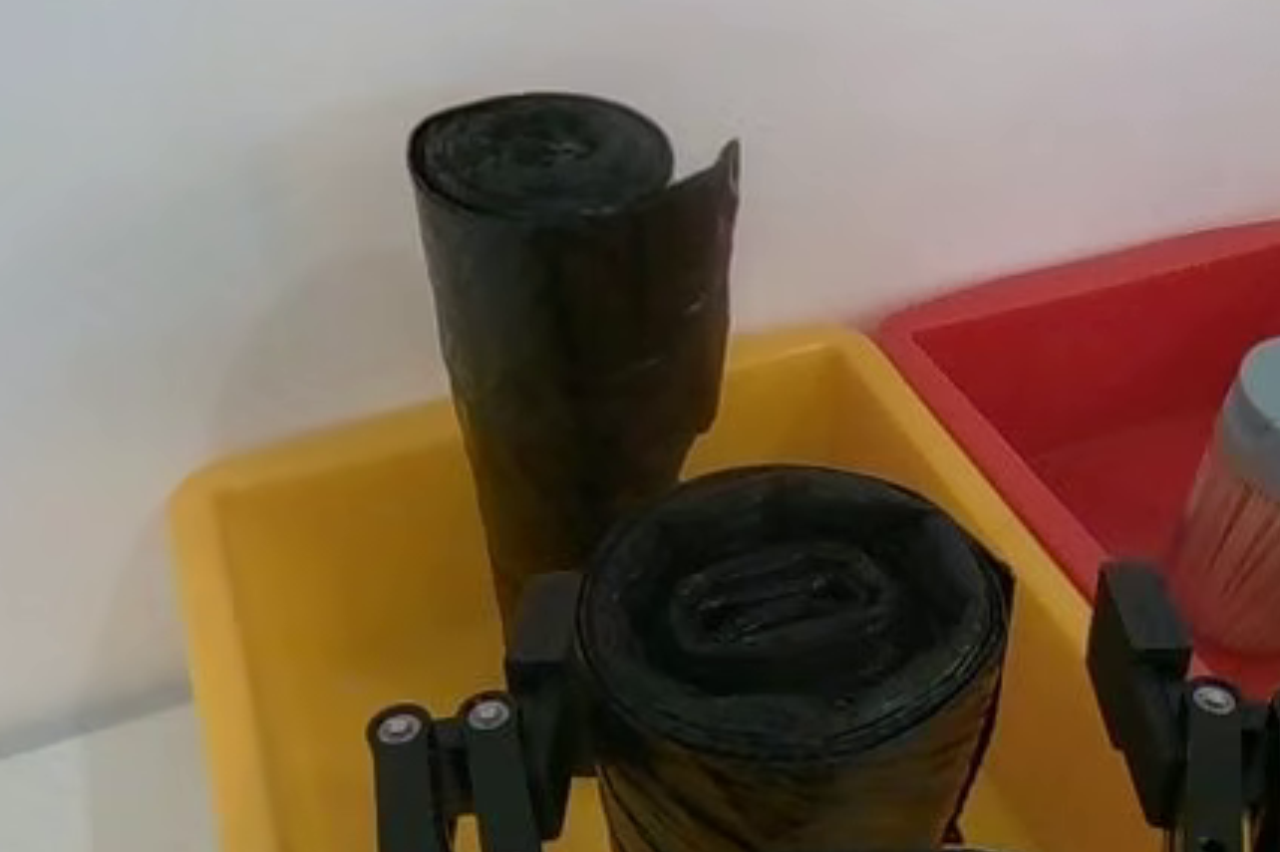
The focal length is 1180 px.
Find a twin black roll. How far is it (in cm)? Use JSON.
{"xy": [581, 267], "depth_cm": 20.2}
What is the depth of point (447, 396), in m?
0.308
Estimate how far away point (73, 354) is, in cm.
26.0
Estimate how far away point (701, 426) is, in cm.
25.5
